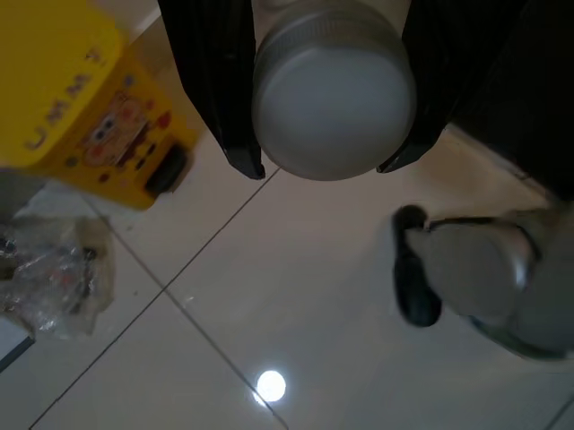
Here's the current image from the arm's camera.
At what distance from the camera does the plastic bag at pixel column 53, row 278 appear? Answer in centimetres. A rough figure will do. 63 centimetres.
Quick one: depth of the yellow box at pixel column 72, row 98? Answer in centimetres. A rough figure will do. 45 centimetres.
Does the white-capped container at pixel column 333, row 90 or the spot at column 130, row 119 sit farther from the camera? The spot at column 130, row 119.
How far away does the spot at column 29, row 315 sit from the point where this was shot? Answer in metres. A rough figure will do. 0.62 metres.
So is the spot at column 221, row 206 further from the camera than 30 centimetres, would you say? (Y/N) Y.
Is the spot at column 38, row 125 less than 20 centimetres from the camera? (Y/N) N.
